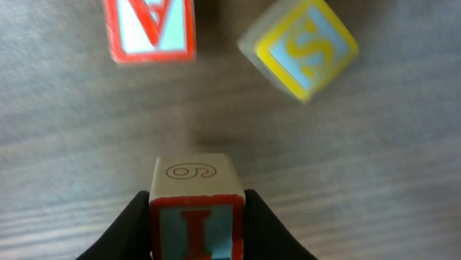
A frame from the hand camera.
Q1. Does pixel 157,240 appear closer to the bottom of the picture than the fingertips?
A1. Yes.

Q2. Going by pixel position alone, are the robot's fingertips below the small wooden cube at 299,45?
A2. Yes.

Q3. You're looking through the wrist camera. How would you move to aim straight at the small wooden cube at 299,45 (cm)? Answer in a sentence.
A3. To center the small wooden cube at 299,45 on the tool axis, the gripper moves 3.9 centimeters right and 4.9 centimeters up.

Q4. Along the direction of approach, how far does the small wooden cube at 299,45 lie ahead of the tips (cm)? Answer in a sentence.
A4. Counting only the direction the gripper points, the small wooden cube at 299,45 is ahead of the jaw tips by 2.9 centimeters.

